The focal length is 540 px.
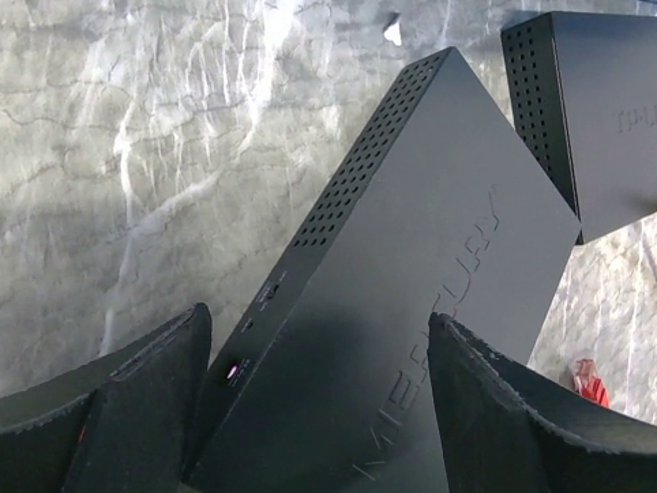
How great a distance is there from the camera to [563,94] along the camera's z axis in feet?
0.727

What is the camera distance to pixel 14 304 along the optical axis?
0.416 ft

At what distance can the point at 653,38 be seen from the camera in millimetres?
272

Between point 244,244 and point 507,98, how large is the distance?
0.148 m

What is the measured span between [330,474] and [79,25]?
0.446 feet

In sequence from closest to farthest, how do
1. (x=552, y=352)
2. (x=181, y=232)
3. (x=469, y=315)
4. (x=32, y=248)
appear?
(x=32, y=248) → (x=181, y=232) → (x=469, y=315) → (x=552, y=352)

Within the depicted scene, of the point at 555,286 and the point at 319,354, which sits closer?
the point at 319,354

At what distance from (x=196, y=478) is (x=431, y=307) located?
8.6 cm

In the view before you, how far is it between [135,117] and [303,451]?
0.100 meters

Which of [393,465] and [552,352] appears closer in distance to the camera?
[393,465]

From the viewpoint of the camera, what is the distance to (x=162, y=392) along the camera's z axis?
115 millimetres

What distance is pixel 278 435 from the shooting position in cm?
13.8

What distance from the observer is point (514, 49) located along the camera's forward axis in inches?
9.20

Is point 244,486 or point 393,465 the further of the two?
point 393,465

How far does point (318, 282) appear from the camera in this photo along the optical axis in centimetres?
14.8

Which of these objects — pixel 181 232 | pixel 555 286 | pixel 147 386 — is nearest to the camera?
pixel 147 386

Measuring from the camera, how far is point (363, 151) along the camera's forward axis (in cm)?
17.7

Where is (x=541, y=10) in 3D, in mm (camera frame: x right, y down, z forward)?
(103, -115, 258)

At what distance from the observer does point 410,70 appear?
19.4 cm

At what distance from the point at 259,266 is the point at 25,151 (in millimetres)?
69

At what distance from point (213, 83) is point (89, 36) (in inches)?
1.36

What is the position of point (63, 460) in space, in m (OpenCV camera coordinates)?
(-0.037, 0.030, 0.074)

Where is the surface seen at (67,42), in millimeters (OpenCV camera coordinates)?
(-65, -51, 135)
